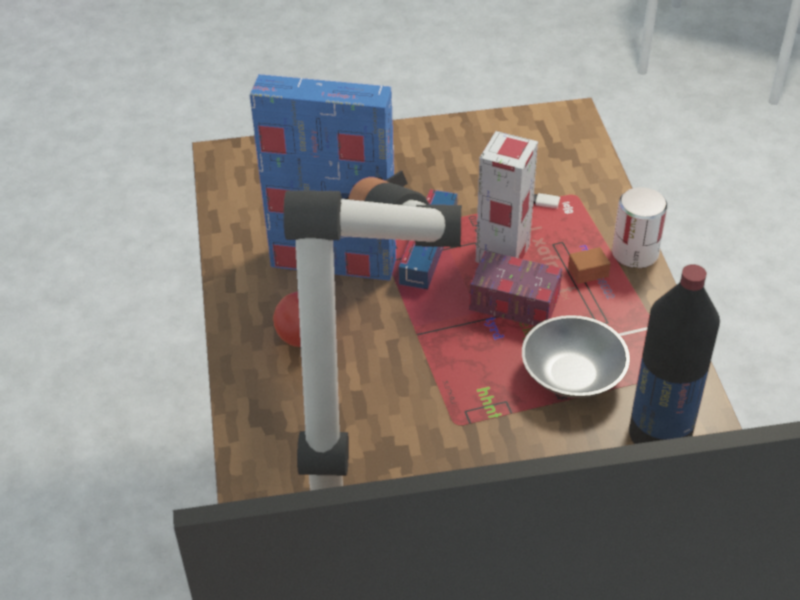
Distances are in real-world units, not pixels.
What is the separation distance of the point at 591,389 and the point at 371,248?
1.312 ft

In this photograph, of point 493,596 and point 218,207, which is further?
point 218,207

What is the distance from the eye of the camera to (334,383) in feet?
4.753

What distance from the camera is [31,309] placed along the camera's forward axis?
2964 mm

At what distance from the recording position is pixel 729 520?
1298 millimetres

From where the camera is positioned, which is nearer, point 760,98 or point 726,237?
point 726,237

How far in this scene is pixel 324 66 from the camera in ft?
11.962

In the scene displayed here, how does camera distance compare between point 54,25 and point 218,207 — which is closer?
point 218,207

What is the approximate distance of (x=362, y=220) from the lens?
1.398 meters

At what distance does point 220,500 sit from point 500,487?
586mm

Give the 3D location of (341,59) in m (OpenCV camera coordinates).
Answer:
(-0.173, -0.712, 3.670)

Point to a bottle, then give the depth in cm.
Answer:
(675, 360), 155.8 cm

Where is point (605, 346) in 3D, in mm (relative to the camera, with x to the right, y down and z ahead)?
(301, 68, 1813)

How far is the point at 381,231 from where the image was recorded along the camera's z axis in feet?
4.725

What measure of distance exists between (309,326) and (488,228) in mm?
580

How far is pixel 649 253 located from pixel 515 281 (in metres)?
0.232

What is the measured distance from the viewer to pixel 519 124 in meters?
2.222

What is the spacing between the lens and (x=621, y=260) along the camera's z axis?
1955mm
